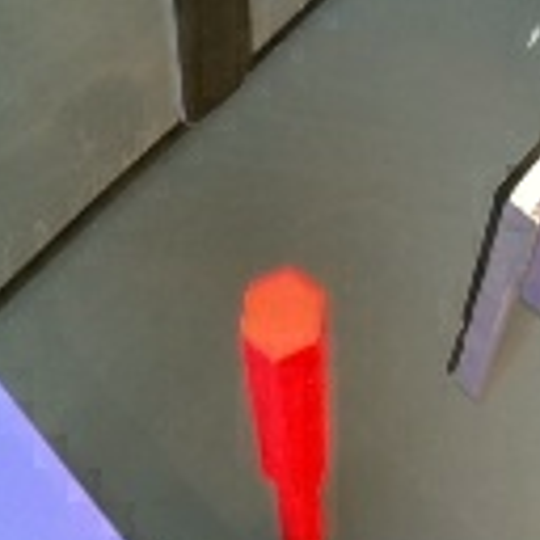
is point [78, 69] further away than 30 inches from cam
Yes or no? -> No
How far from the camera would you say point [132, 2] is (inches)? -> 13.8 inches, roughly.
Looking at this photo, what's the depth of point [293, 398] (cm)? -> The camera is 17.2 centimeters from point [293, 398].
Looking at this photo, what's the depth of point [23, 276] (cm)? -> Close to 32.4 centimeters.
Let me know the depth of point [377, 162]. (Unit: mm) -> That's 340 millimeters.
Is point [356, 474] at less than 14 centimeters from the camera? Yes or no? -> No
